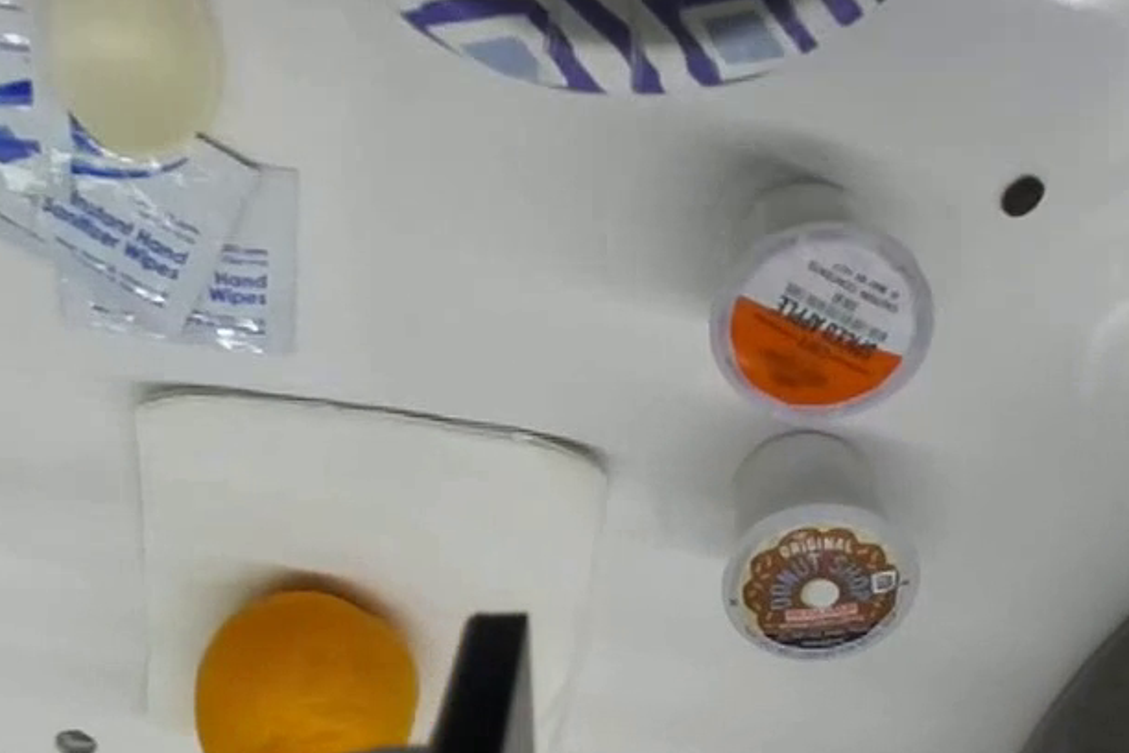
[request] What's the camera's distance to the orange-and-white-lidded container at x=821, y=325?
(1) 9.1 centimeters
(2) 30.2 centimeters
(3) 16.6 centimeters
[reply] (2)
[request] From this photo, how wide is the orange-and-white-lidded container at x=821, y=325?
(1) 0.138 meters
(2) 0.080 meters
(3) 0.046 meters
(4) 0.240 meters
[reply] (3)
